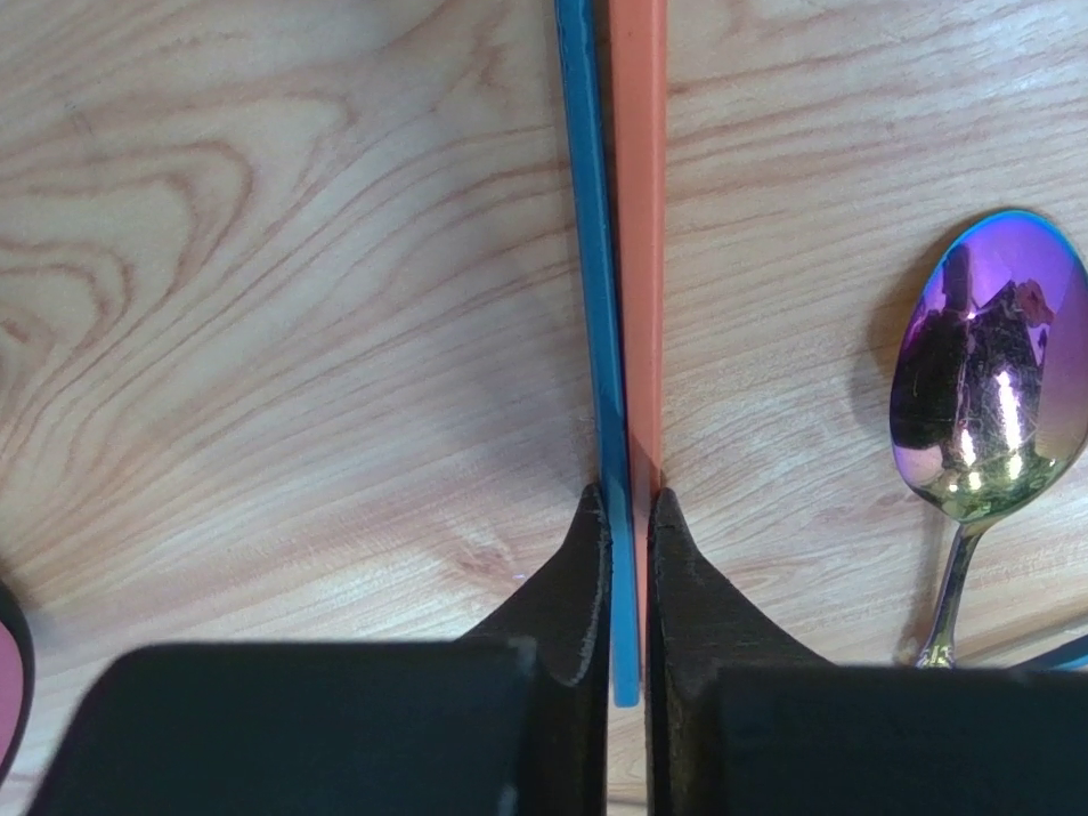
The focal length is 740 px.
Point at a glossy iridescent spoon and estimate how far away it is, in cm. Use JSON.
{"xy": [1005, 349], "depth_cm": 11.4}
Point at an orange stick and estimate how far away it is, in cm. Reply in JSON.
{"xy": [650, 87], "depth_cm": 9.3}
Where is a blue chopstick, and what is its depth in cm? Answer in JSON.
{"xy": [589, 106], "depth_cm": 9.5}
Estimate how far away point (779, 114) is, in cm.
9.9
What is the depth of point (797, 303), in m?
0.119
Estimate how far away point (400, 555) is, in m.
0.165
